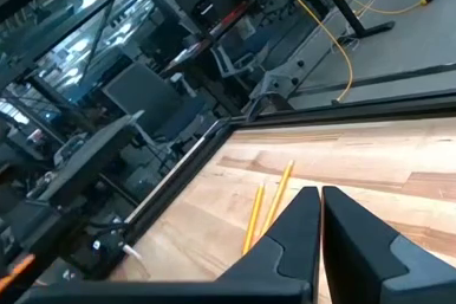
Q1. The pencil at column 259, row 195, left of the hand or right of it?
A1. left

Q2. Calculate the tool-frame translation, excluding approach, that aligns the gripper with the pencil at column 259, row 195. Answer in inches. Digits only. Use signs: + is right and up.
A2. [-1.8, -7.8]

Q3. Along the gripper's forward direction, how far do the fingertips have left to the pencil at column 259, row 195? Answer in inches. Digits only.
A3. 14.0

